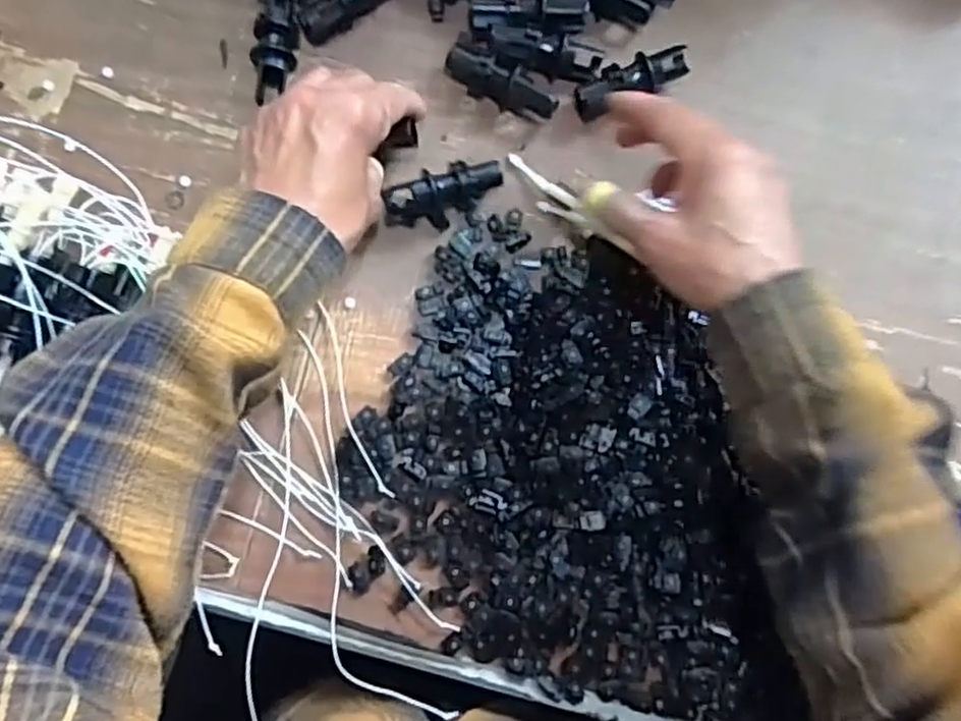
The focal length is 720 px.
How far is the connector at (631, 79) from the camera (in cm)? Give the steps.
Opposite edges: (574, 104), (685, 55)
True size ≈ 6.9 cm
Apparent size = √((685 - 574)² + (104 - 55)²) = 121 px
Distance = focal length × true size / apparent size = 720 × 6.9 / 121 = 41.1 cm
